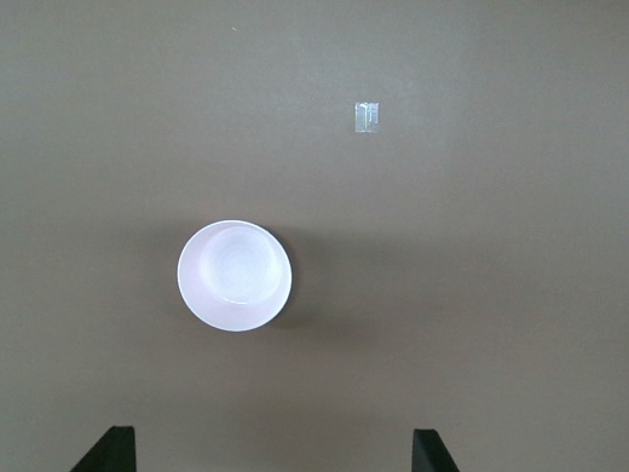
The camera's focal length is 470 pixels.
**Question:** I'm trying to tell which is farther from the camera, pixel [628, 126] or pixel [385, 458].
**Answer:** pixel [385, 458]

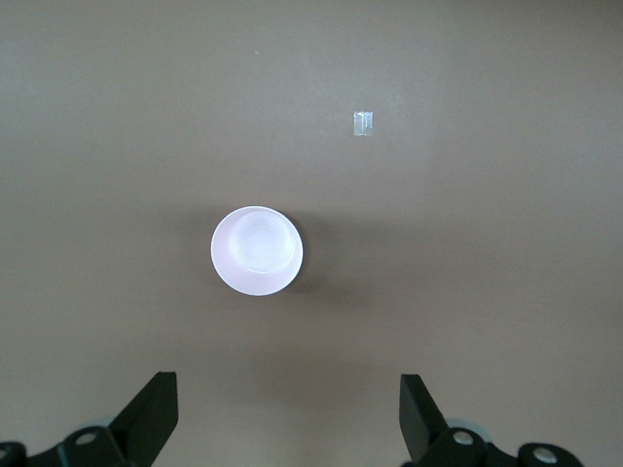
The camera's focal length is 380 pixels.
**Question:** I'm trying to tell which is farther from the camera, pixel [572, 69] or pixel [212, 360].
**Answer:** pixel [212, 360]

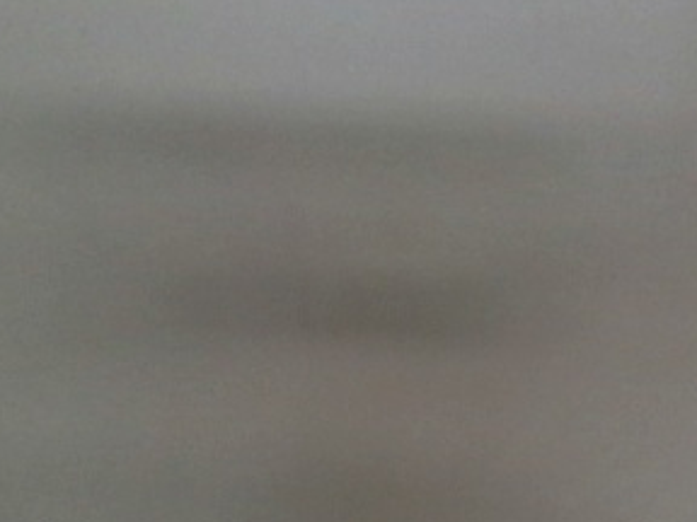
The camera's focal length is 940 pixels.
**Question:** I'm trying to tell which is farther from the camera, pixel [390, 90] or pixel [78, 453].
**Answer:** pixel [78, 453]

